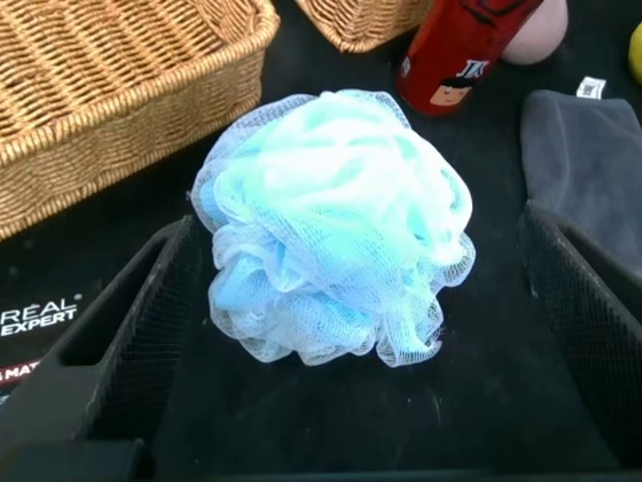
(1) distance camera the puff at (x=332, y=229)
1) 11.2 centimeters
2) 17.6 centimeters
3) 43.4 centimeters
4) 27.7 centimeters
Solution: 2
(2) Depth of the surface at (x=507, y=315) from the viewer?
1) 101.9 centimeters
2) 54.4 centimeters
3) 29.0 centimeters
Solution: 3
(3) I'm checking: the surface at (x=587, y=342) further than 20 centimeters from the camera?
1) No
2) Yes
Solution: 1
